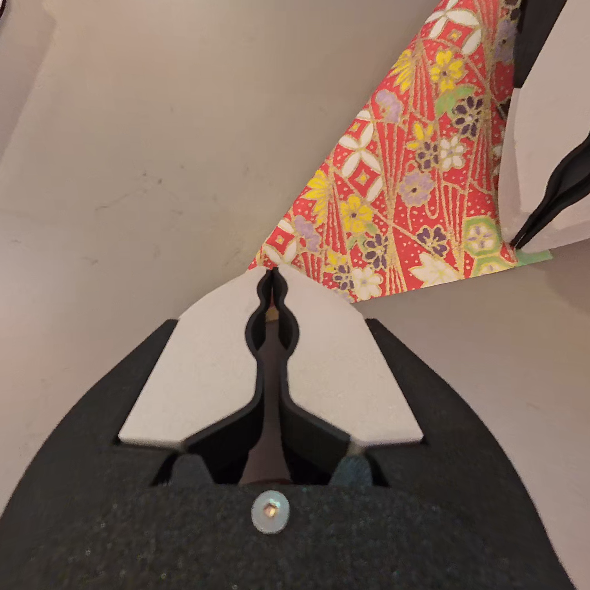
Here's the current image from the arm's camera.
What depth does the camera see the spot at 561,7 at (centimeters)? 9.3
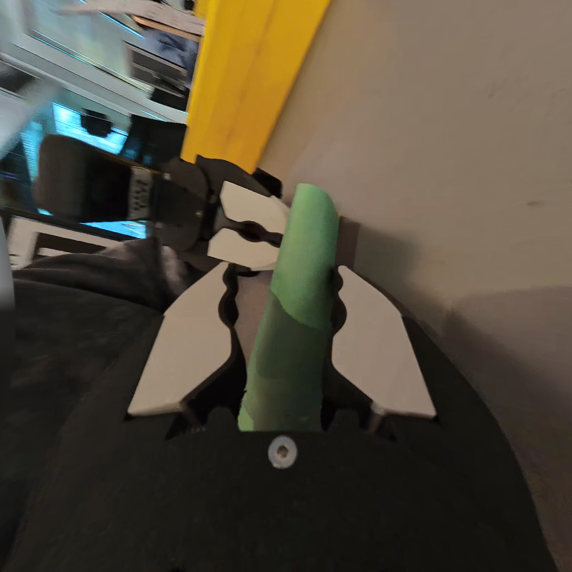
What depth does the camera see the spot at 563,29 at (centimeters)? 8.7
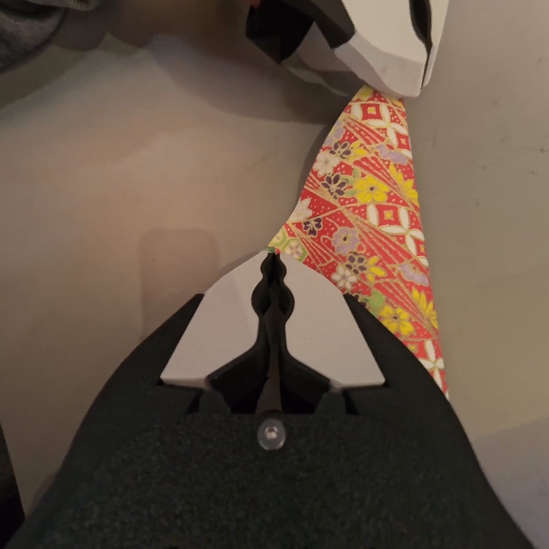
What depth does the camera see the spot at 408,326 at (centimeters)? 10.5
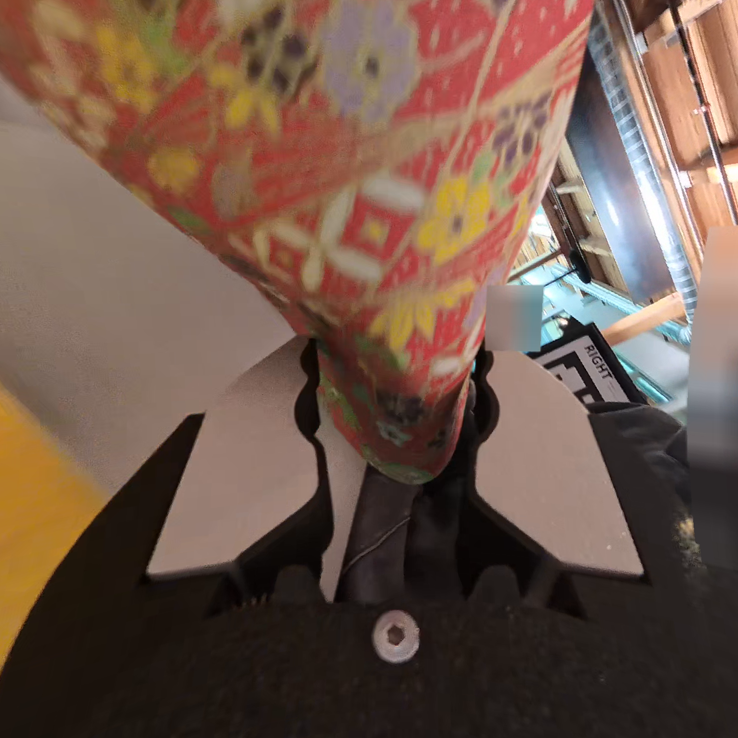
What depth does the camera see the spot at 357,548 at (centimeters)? 45.0
